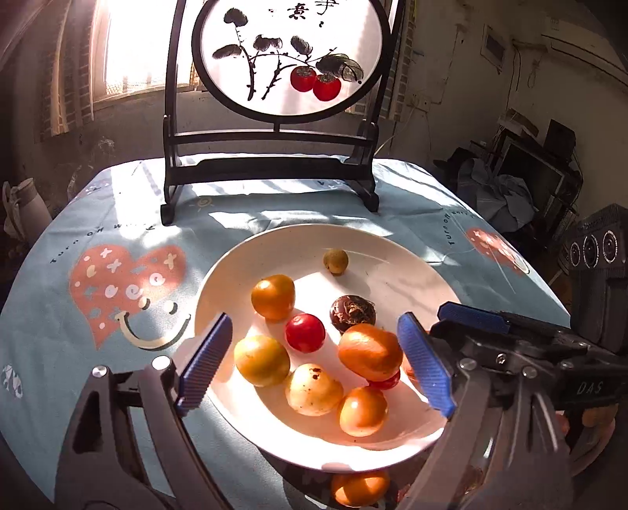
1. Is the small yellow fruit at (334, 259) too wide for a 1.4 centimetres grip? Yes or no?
yes
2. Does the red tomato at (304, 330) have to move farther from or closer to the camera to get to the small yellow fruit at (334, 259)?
farther
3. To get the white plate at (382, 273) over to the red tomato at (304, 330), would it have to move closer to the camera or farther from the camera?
closer
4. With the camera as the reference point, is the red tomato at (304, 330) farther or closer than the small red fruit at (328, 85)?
closer
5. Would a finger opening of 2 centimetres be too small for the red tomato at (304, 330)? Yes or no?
yes
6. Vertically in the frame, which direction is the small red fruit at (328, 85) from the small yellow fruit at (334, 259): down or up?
up
